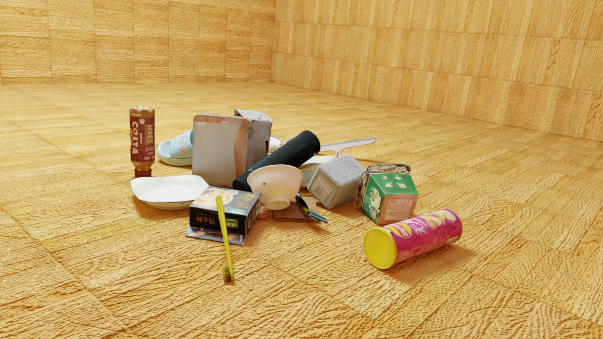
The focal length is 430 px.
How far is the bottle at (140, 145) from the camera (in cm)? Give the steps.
Edge pixels: (142, 106), (141, 176)
True span across the line of sight ≈ 17.2 cm
Span in the image = √((142 − 141)² + (176 − 106)²) = 70 px
Distance from the camera = focal length × true span ÷ span in the image = 430 × 17.2 ÷ 70 = 105.7 cm
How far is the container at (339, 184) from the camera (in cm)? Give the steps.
Edge pixels: (360, 163), (320, 203)
True span across the line of sight ≈ 13.1 cm
Span in the image = √((360 − 320)² + (203 − 163)²) = 57 px
Distance from the camera = focal length × true span ÷ span in the image = 430 × 13.1 ÷ 57 = 98.8 cm
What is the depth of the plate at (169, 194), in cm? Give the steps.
Edge pixels: (131, 190), (209, 186)
True span across the line of sight ≈ 16.8 cm
Span in the image = √((209 − 131)² + (190 − 186)²) = 78 px
Distance from the camera = focal length × true span ÷ span in the image = 430 × 16.8 ÷ 78 = 92.6 cm
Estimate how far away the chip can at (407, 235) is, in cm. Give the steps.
Edge pixels: (365, 254), (458, 216)
True span across the line of sight ≈ 18.5 cm
Span in the image = √((458 − 365)² + (254 − 216)²) = 100 px
Distance from the camera = focal length × true span ÷ span in the image = 430 × 18.5 ÷ 100 = 79.5 cm
